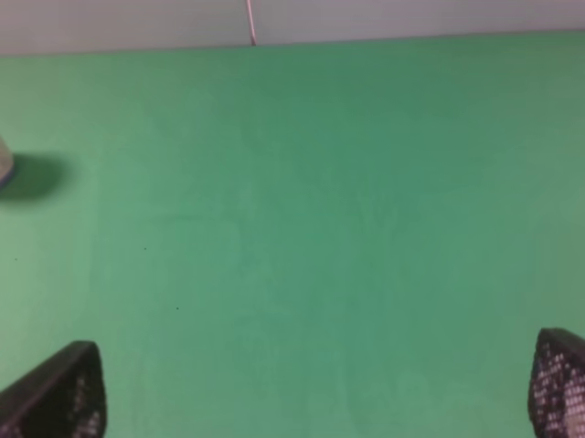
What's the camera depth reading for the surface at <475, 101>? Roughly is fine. 57 cm
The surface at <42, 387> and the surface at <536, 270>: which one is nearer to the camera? the surface at <42, 387>
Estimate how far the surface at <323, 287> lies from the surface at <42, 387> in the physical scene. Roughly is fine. 35 cm
